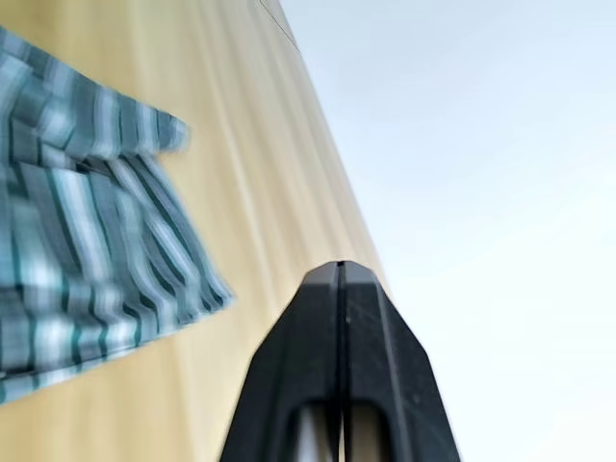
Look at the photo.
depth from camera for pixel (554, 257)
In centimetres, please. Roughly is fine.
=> 52
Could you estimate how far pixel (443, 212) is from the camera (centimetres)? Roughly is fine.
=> 60
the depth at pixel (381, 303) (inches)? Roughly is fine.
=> 3
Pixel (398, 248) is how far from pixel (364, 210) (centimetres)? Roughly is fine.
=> 12
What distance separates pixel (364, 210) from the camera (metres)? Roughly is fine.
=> 0.68
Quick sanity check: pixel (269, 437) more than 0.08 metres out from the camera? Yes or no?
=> no
